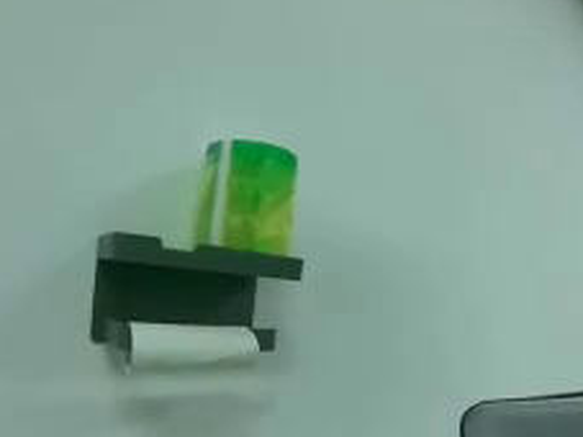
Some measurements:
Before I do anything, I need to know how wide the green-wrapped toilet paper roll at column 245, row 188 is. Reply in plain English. Best guess: 0.081 m.
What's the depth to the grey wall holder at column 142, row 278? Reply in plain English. Its depth is about 0.357 m.
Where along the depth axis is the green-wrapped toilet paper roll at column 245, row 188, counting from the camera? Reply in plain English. Looks like 0.320 m.
